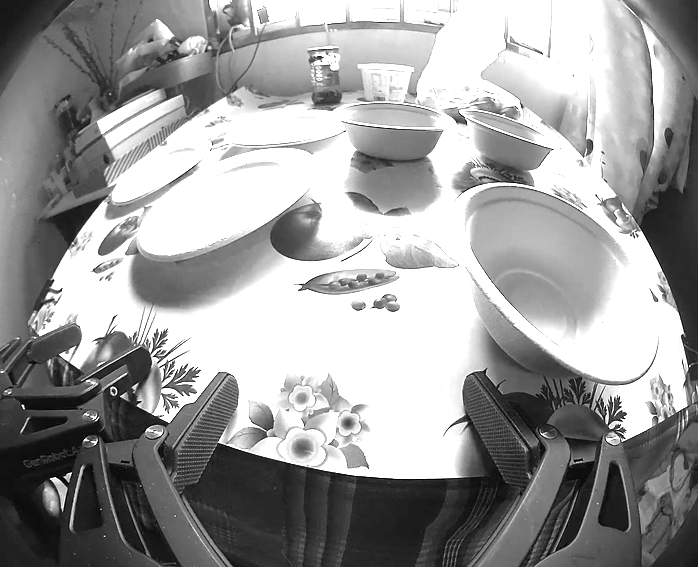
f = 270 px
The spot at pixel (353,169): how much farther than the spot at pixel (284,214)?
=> The spot at pixel (353,169) is 1.7 inches farther back.
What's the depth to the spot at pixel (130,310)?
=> The spot at pixel (130,310) sits about 6.0 inches away.
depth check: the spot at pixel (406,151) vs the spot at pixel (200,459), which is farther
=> The spot at pixel (406,151), it's more distant.
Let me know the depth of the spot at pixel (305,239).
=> Roughly 7.1 inches.
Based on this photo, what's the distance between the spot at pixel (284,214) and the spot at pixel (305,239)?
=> Somewhere around 1.5 inches.
